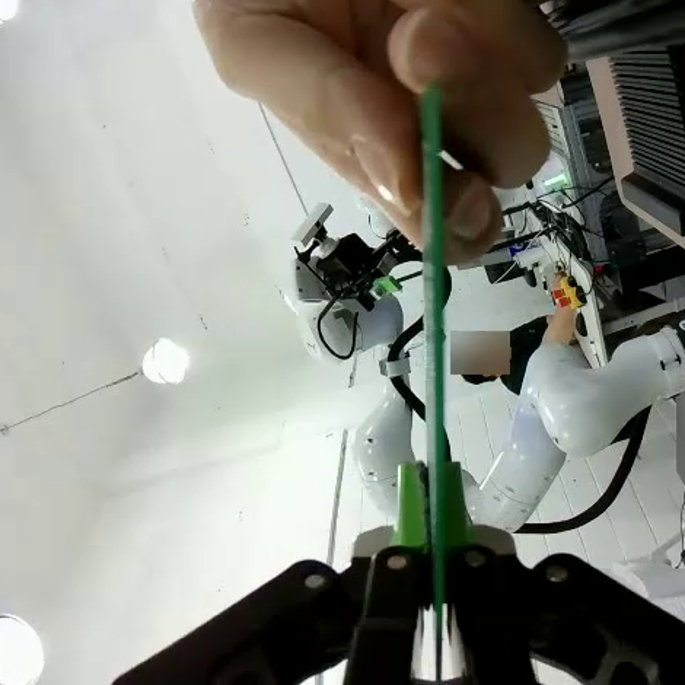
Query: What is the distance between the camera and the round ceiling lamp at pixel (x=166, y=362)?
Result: 343.9 cm or so.
